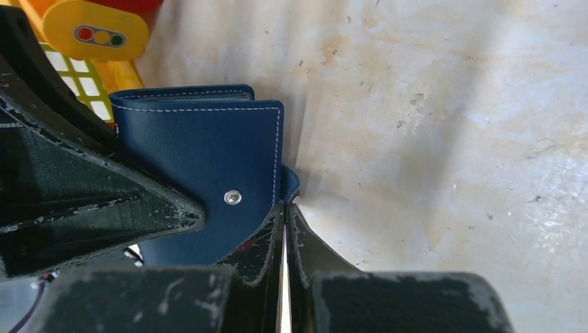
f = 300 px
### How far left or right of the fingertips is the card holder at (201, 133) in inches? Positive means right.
-1.6

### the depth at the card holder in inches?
5.5

